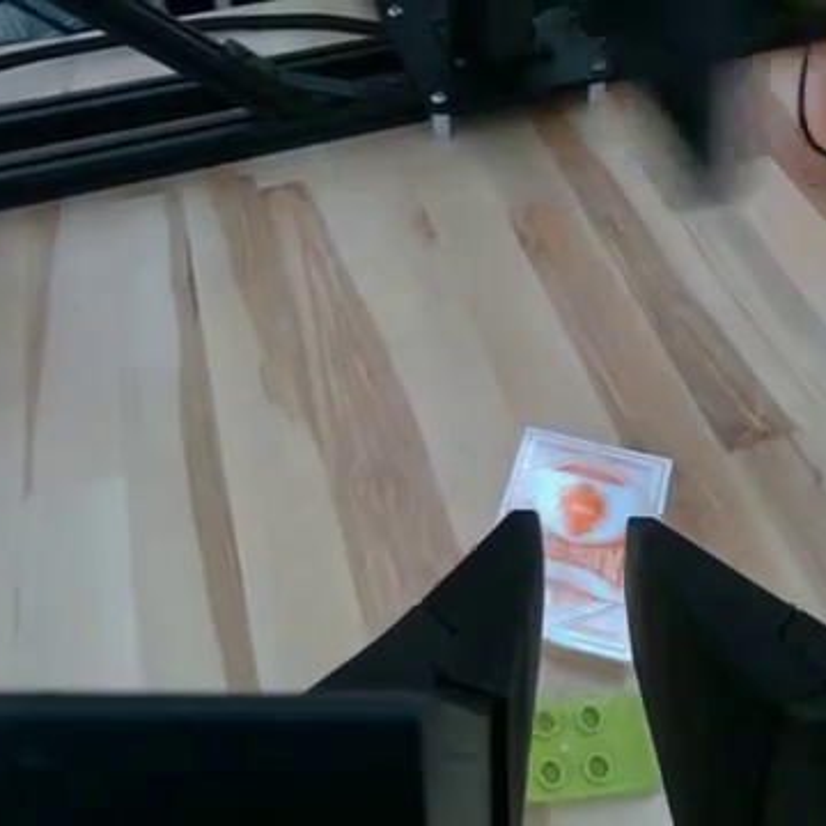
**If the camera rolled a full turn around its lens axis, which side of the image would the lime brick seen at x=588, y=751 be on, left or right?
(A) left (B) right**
B

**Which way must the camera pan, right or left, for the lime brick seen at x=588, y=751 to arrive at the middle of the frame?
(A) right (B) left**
A

